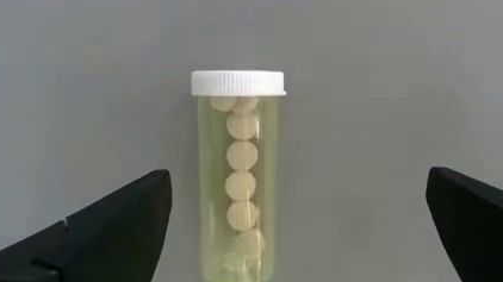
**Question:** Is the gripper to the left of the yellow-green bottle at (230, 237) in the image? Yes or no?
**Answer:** no

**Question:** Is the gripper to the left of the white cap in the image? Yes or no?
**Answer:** no

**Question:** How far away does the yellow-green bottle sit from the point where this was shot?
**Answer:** 12.7 cm

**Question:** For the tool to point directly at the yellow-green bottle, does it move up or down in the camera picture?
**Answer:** down

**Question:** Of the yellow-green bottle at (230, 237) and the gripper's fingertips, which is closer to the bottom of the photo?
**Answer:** the yellow-green bottle at (230, 237)

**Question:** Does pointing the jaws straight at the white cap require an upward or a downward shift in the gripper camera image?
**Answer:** up

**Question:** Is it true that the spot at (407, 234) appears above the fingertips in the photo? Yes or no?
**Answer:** no

